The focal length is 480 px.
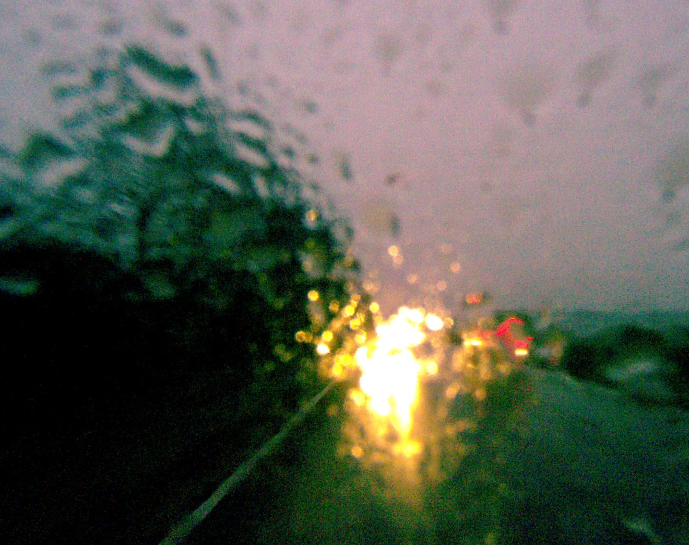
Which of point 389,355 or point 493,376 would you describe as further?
point 389,355

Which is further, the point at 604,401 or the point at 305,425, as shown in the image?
the point at 604,401

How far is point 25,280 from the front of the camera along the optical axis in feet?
28.8

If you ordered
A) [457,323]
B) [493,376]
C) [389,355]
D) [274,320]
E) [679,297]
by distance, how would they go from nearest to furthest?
[679,297], [457,323], [493,376], [389,355], [274,320]

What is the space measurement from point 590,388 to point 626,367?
1631 cm

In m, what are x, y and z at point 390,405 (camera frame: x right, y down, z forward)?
(0.97, 2.79, 9.75)

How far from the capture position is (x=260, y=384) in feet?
55.9

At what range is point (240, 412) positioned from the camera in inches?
433

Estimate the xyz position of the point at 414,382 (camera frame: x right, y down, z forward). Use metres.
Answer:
(2.07, 3.21, 13.56)

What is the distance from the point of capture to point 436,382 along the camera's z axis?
13.2 m

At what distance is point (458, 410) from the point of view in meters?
8.79

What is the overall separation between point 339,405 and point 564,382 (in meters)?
7.07

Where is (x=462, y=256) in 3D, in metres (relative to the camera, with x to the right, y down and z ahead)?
(0.62, -0.08, 2.48)

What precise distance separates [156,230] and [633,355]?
32494 millimetres

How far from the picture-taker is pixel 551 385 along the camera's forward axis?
40.5 ft

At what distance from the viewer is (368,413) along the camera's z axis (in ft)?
29.2

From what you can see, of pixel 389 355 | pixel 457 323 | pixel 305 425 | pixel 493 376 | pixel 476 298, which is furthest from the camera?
pixel 389 355

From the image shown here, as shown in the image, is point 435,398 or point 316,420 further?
point 435,398

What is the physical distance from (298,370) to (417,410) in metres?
13.7

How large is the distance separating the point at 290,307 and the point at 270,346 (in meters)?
6.68

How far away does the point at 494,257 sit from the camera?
100.0 inches

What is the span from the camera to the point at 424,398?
1054 cm

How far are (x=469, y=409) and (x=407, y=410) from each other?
3.96 ft
